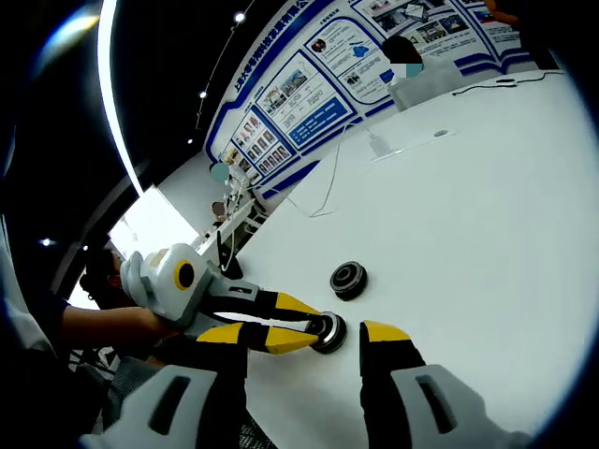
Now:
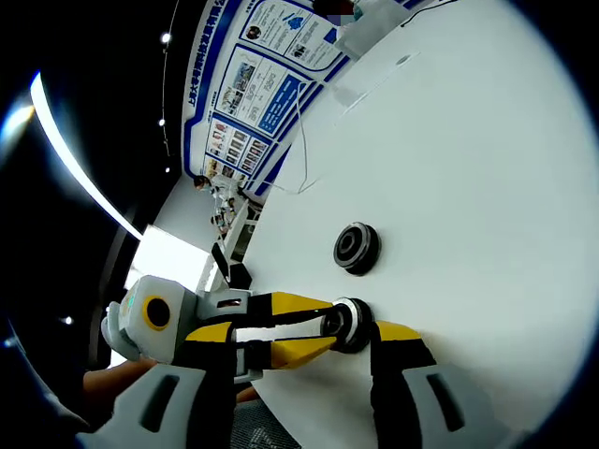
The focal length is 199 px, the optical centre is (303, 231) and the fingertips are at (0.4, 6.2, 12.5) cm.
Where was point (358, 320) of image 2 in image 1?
[336, 330]
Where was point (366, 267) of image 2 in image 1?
[351, 296]
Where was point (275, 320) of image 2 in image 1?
[278, 313]
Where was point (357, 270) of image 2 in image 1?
[344, 296]
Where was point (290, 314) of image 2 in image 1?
[288, 311]
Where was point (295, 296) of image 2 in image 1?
[294, 300]
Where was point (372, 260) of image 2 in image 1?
[358, 292]
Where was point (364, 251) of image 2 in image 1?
[354, 284]
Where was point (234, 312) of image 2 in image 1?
[243, 298]
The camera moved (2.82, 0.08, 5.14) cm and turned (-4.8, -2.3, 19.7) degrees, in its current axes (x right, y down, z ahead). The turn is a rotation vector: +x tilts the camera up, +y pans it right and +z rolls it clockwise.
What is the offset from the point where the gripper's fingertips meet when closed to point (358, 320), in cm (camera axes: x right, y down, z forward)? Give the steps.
In image 1: (336, 330)
Lens distortion: too large to triangulate
Estimated depth ≈ 11.9 cm
Right of the camera ≈ 3.7 cm
Down from the camera ≈ 5.9 cm
Offset = (right, down, depth) - fingertips = (3.7, 5.9, 11.9) - (0.4, 6.2, 12.5) = (3.3, -0.3, -0.6) cm
Between the fingers? maybe
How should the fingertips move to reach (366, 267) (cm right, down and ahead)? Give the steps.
In image 1: (351, 296)
Lens distortion: too large to triangulate
Estimated depth ≈ 15.4 cm
Right of the camera ≈ 5.1 cm
Down from the camera ≈ 3.0 cm
Offset = (right, down, depth) - fingertips = (5.1, 3.0, 15.4) - (0.4, 6.2, 12.5) = (4.7, -3.2, 2.9) cm
Between the fingers? no
